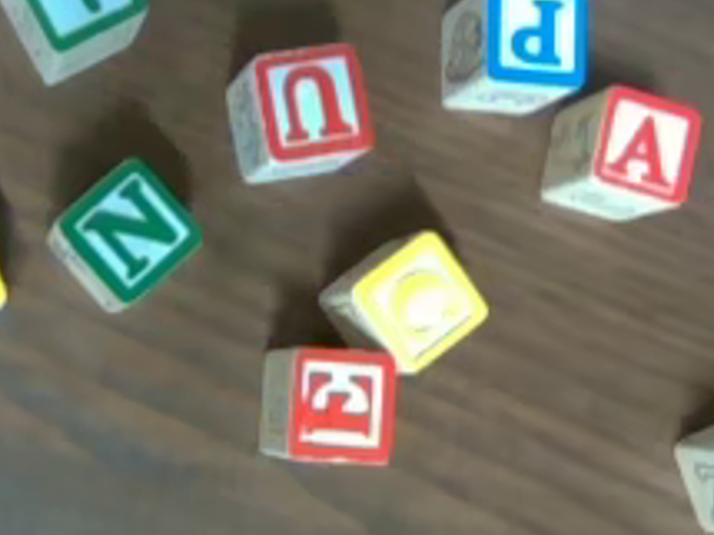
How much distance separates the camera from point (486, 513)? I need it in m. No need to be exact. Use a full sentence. Point (486, 513) lies at roughly 0.34 m from the camera.
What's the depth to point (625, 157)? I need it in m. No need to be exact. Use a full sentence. Looking through the camera, point (625, 157) is about 0.33 m away.
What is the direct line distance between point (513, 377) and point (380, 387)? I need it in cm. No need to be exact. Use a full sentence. Point (380, 387) lies at a distance from point (513, 377) of about 6 cm.
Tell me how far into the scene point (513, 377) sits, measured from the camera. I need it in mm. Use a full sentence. From the lens, point (513, 377) is about 349 mm away.
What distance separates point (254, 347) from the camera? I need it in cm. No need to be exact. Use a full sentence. From where the picture was taken, point (254, 347) is about 32 cm away.
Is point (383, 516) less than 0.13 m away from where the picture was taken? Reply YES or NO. NO
